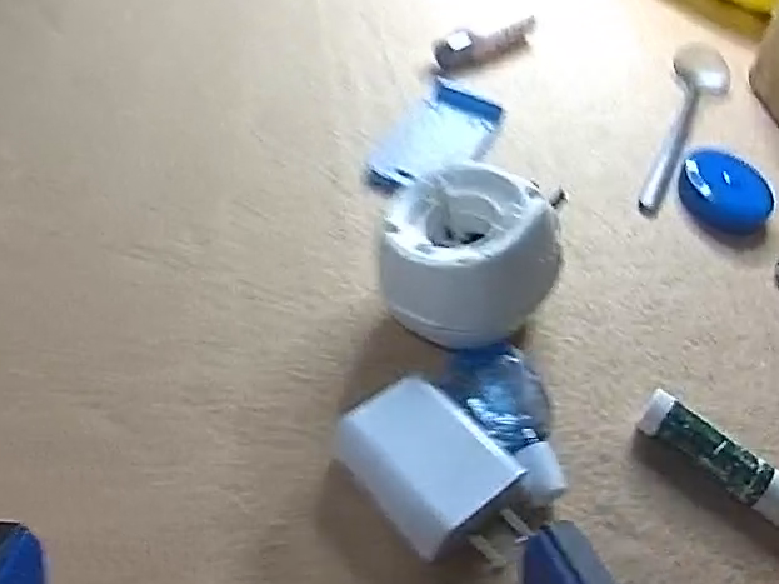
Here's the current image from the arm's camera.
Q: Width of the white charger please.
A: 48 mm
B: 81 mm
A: A
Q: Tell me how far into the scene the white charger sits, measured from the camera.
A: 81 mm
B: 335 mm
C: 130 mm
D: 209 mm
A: D
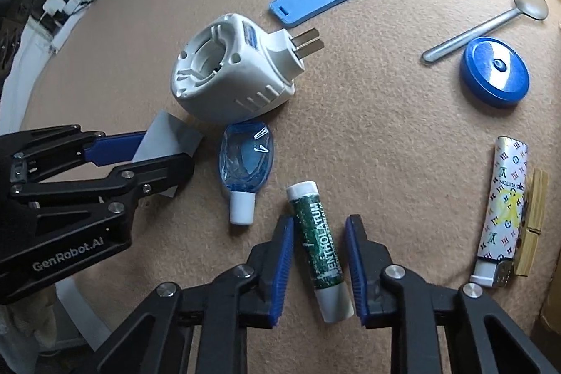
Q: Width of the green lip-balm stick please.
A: 13 mm
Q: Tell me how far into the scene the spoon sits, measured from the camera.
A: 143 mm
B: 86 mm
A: A
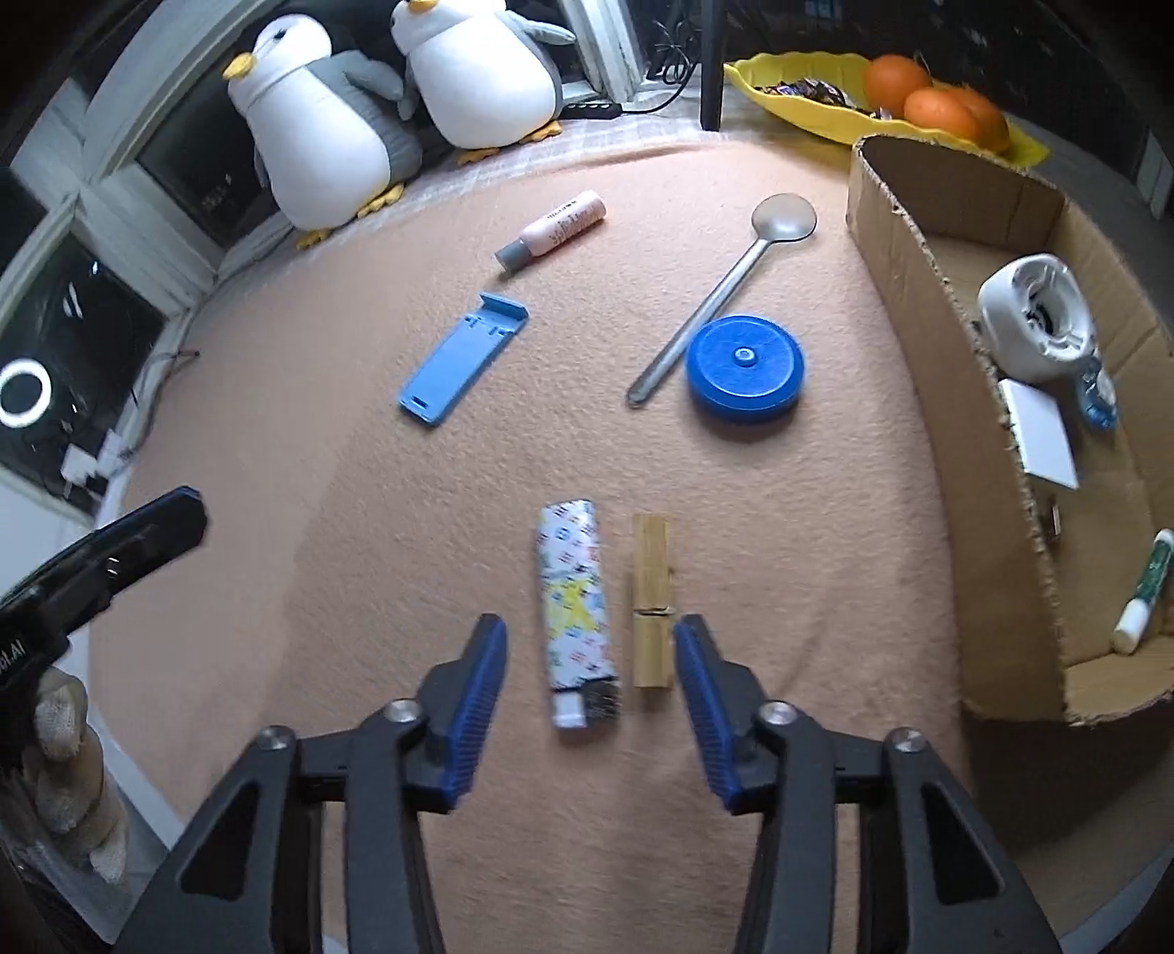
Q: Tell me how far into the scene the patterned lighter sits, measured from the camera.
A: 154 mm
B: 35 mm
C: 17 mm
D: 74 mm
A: A
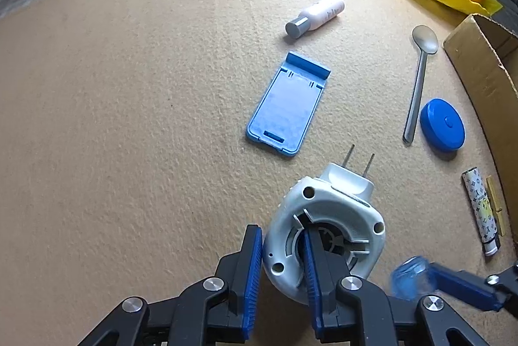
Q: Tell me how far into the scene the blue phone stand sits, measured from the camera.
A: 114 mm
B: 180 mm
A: B
